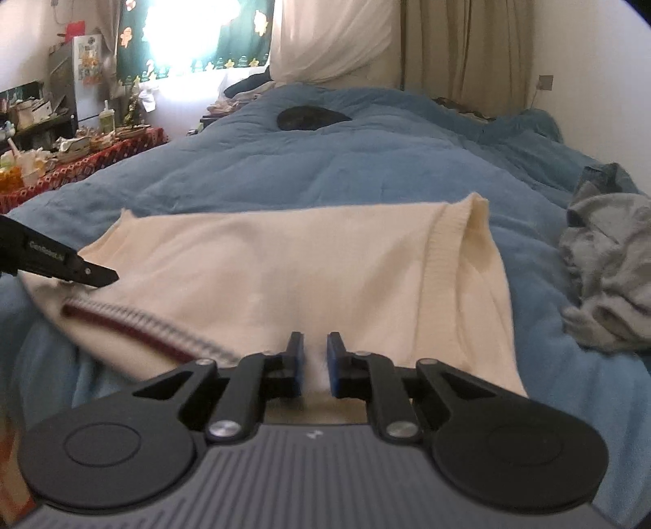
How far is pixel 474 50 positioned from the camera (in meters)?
1.205

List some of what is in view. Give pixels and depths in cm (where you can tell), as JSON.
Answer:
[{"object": "wide bed", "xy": [366, 162], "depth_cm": 45.5}, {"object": "bright window", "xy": [178, 32]}, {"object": "side table", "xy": [81, 162], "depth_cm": 97.8}]

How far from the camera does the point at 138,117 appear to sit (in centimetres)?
214.5

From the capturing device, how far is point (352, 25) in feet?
4.406

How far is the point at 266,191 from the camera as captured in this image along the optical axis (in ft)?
1.279

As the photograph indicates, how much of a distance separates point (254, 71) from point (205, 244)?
6.461 feet

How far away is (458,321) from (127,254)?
0.302 meters

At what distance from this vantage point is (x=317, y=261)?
20.3 cm

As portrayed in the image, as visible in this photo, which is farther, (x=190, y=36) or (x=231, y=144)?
(x=190, y=36)

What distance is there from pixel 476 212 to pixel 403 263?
0.085 m

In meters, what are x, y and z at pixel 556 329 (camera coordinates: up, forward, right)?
(-0.038, 0.142, 0.151)

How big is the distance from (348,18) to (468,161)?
1608mm

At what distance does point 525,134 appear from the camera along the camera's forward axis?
96.8 centimetres

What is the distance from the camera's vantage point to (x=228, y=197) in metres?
0.383

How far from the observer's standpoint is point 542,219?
0.293 metres

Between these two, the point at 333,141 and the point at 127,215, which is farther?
the point at 333,141

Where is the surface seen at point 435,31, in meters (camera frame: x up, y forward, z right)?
(1.344, 1.213, 0.672)

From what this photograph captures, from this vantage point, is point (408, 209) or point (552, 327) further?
point (408, 209)
